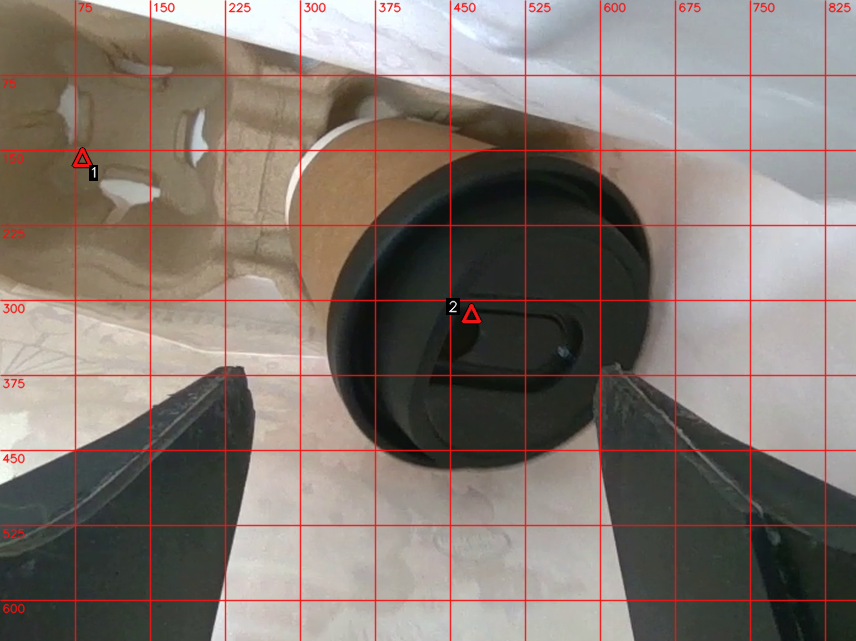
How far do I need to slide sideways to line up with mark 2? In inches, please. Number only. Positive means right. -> 0.4
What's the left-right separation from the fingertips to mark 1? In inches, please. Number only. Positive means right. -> -5.2
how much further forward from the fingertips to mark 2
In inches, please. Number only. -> 1.3
